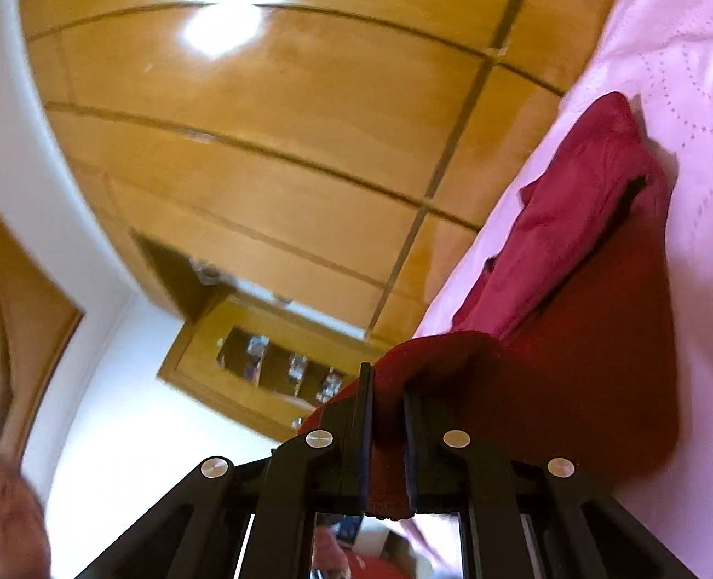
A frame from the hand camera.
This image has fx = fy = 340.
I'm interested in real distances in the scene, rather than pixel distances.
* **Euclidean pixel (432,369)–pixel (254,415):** 94.9 inches
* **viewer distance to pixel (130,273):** 84.2 inches
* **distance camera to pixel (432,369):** 4.2 inches
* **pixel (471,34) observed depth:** 15.2 inches
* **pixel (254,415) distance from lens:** 87.5 inches
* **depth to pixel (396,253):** 35.3 inches
